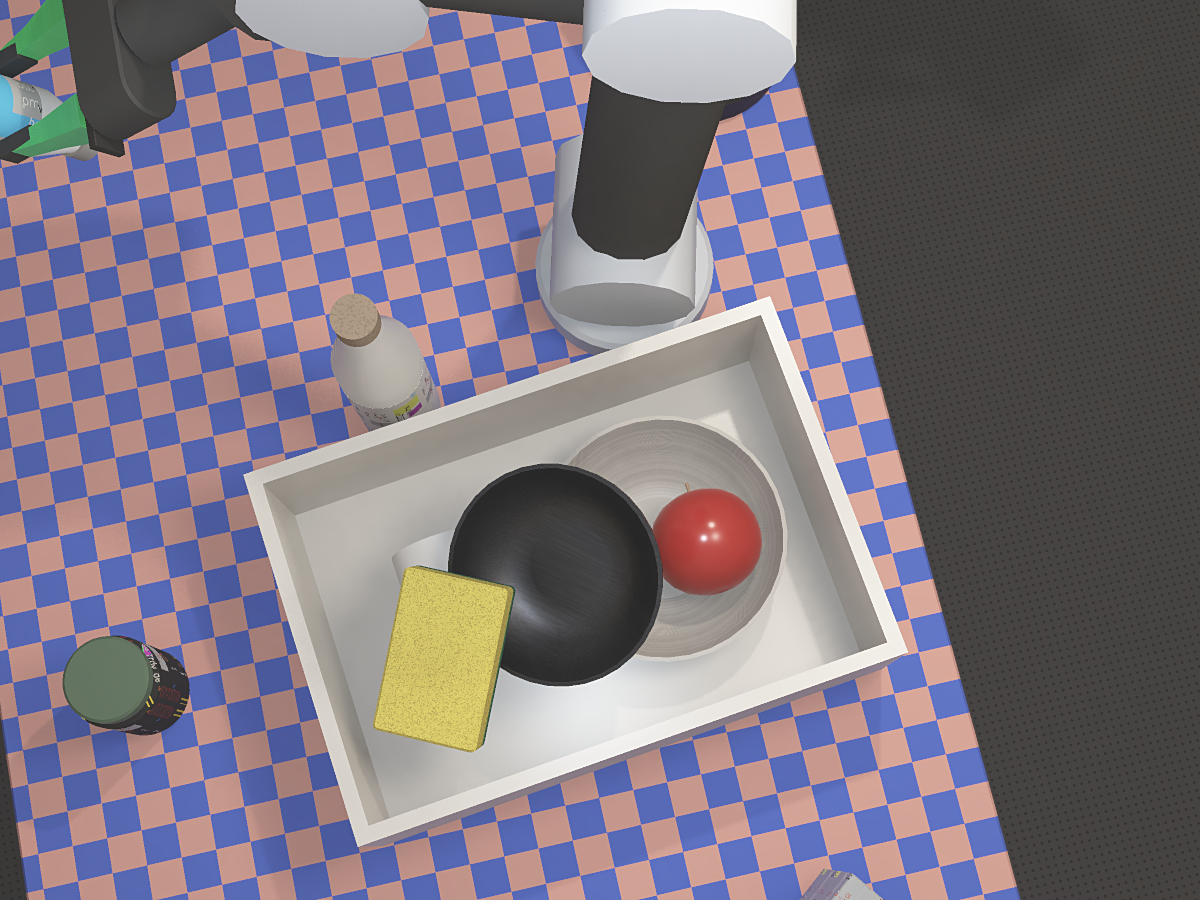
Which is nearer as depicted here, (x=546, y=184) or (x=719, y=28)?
(x=719, y=28)

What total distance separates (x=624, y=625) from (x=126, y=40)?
486 millimetres

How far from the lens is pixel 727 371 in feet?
4.22

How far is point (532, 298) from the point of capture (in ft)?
4.28

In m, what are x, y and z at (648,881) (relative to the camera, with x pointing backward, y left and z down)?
(-1.207, -0.034, 0.306)

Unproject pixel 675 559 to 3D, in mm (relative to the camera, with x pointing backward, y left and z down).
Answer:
(-1182, -52, 76)

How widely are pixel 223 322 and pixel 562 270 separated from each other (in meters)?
0.29

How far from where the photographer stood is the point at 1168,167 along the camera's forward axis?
201.5cm

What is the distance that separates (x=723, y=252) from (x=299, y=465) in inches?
14.72

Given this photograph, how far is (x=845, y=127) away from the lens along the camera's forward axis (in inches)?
79.97

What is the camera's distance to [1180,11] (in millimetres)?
2059

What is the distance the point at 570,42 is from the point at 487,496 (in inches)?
16.33

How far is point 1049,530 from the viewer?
6.302 feet

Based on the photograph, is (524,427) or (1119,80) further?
(1119,80)

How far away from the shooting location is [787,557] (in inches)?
49.38

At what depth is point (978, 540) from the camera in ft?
6.30

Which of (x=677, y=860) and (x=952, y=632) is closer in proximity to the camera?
(x=677, y=860)
